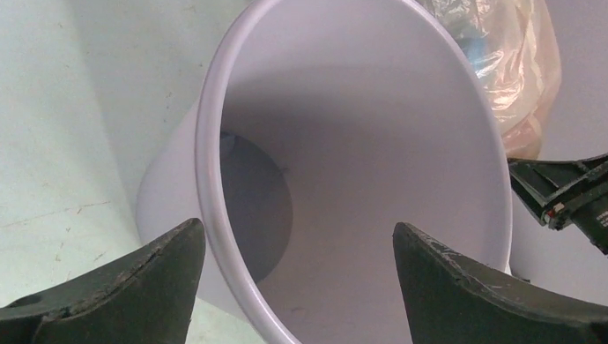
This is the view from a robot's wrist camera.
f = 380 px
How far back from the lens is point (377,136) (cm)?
~35.8 cm
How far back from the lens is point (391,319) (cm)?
~28.0 cm
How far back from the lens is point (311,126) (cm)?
~40.1 cm
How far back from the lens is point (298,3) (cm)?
~21.7 cm
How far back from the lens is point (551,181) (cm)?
~46.5 cm
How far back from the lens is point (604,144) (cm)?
~68.4 cm
